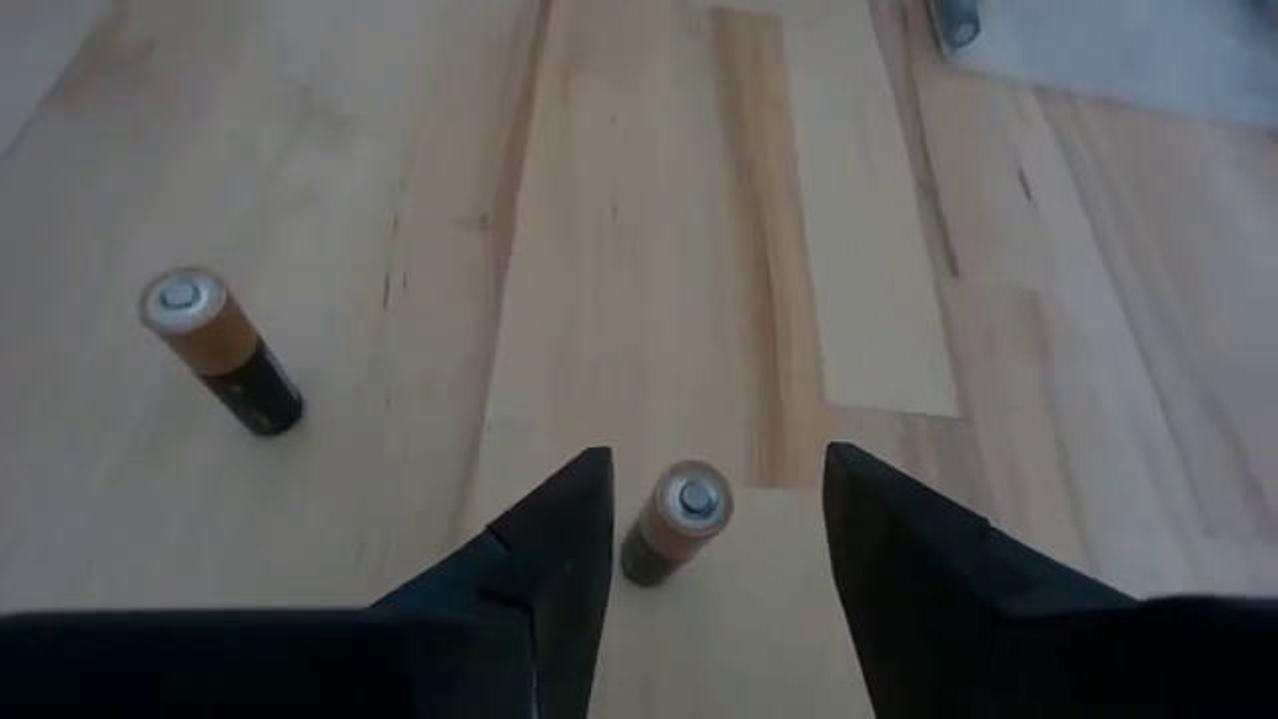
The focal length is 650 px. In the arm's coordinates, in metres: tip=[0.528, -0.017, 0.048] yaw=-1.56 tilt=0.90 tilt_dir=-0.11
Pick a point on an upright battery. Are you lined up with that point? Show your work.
Upright battery: pixel (675, 522)
Spot straight below the gripper: (701, 483)
Error right in the picture ≈ -0.004 m
Error up in the picture ≈ -0.007 m
Picture right, in the arm's axes = (cos(yaw), sin(yaw)) = (cos(-1.56), sin(-1.56)) = (0.011, -1.000)
Picture up, in the arm's axes = (-sin(yaw), cos(yaw)) = (1.000, 0.011)
Move = error right × picture right + error up × picture up = -0.004 × (0.011, -1.000) + (-0.007) × (1.000, 0.011) = (-0.007, 0.004) m
Target = tip + move = (0.528, -0.017) + (-0.007, 0.004) = (0.521, -0.013) m
Length of the move = √((-0.007)² + 0.004²) = 0.008 m
Lined up (within 0.02 m)? 0.008 < 0.02, so yes
